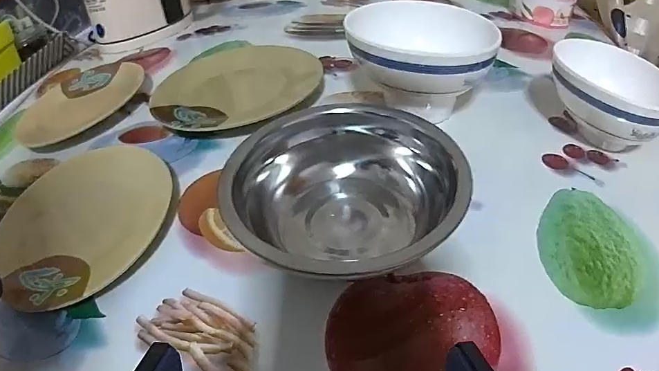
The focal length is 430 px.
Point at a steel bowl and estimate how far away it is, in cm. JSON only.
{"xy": [331, 192], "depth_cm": 25.1}
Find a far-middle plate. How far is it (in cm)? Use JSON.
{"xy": [231, 88], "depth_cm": 35.3}
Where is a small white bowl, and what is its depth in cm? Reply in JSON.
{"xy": [408, 38], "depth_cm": 30.2}
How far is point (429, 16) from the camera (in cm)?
29.8
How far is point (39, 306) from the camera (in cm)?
20.7
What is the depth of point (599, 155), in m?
0.263
